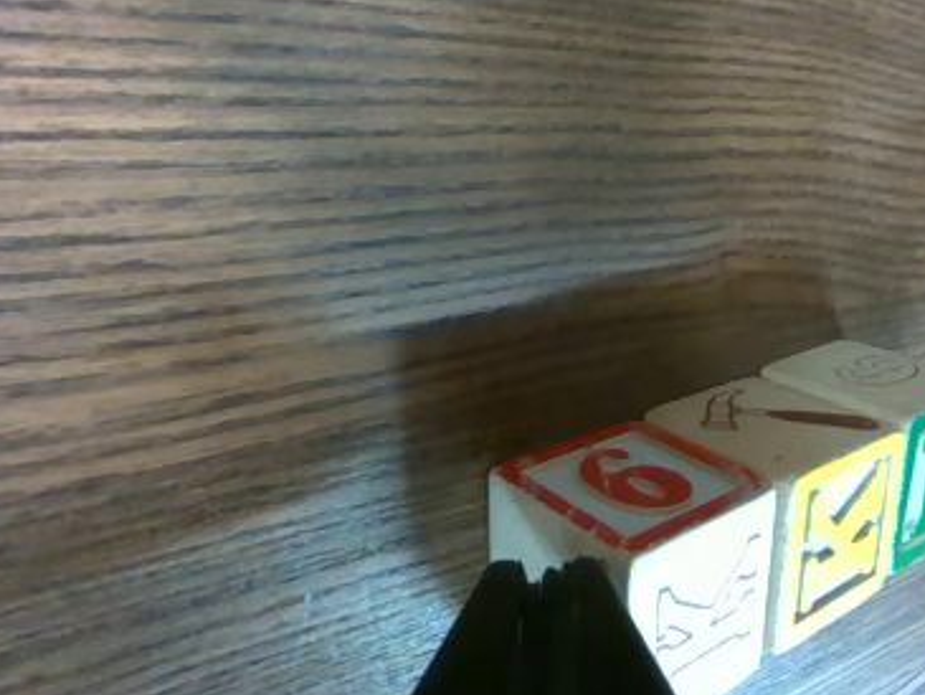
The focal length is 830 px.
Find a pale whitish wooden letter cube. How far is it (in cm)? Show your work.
Pixel: (629, 498)
Edge pixels: (540, 452), (763, 624)
Span in the image = √((763 − 540)² + (624 − 452)²) = 282 px
Physical span ≈ 3.9 cm
Depth = focal length × physical span / span in the image = 830 × 3.9 / 282 = 11.5 cm
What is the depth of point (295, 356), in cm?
9.8
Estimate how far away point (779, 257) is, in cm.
15.1
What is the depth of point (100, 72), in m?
0.079
